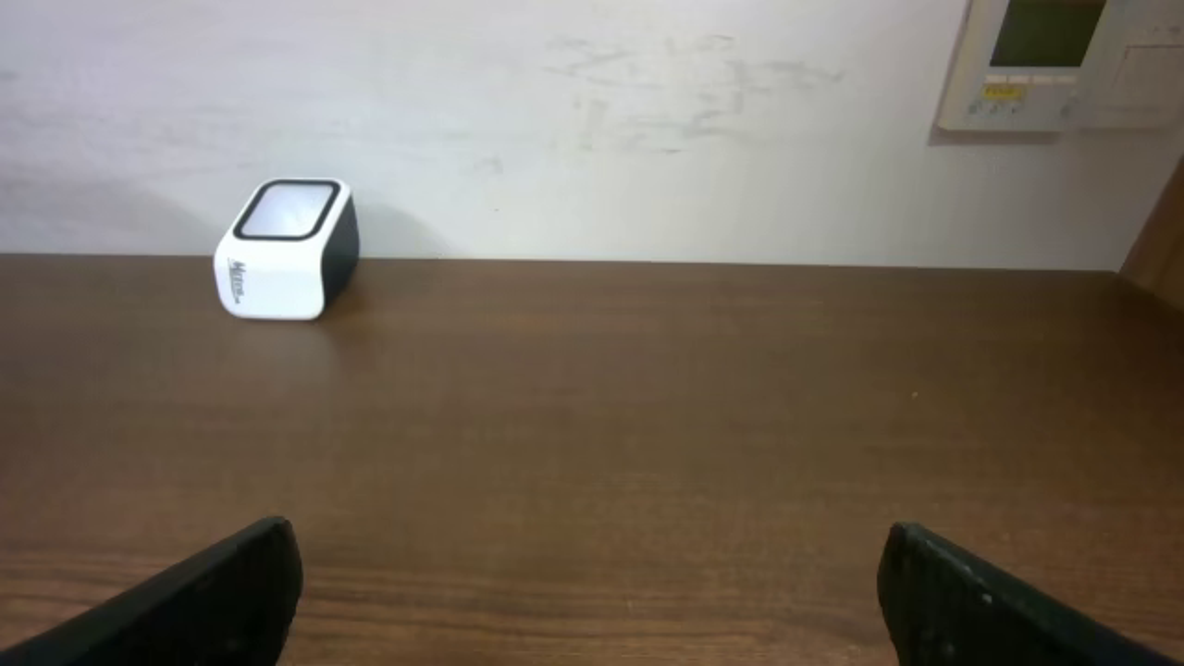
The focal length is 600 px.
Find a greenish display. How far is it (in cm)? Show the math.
Location: (1046, 34)
Endpoints: (999, 33), (1092, 33)
Apparent size = 1092 − 999 = 93 px
Actual size ≈ 8.2 cm
Depth = focal length × actual size ÷ apparent size = 600 × 8.2 ÷ 93 = 52.9 cm
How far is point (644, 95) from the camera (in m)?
0.558
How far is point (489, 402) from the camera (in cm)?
41.5
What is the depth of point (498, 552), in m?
0.303
